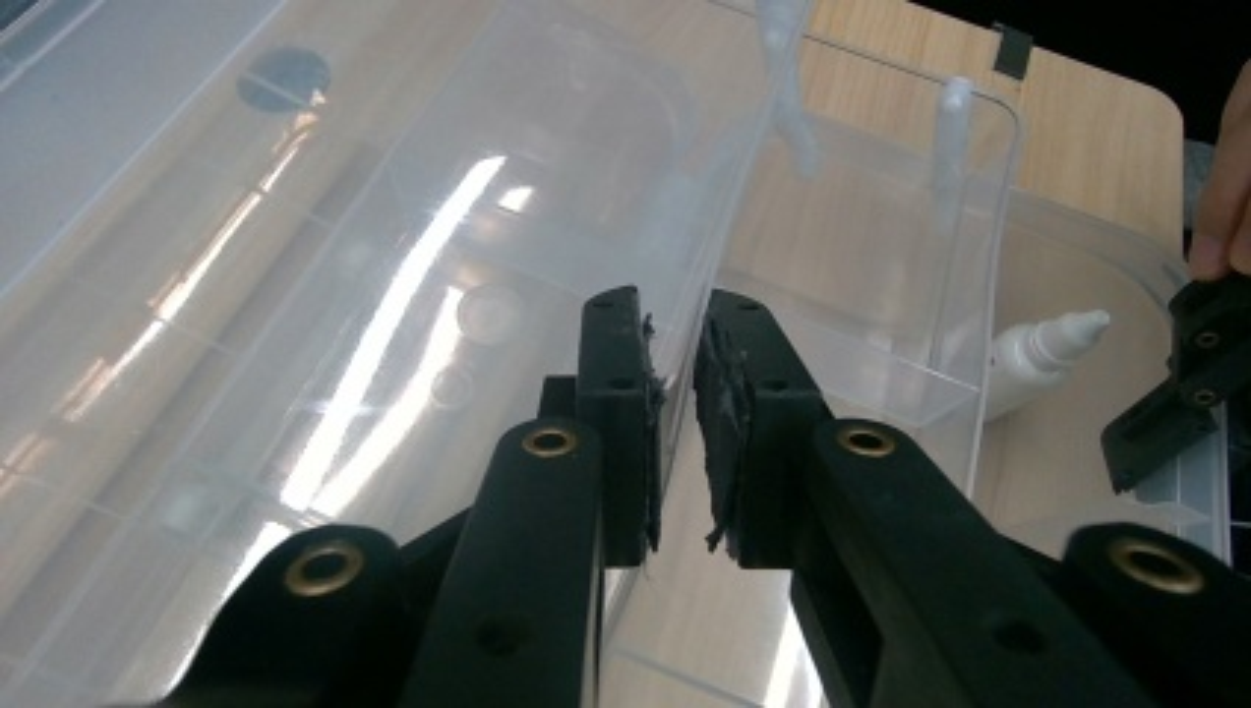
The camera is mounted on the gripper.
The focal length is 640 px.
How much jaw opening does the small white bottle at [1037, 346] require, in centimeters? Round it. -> approximately 3 centimeters
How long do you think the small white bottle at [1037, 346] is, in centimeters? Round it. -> approximately 5 centimeters
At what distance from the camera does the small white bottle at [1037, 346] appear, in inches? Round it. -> approximately 10 inches
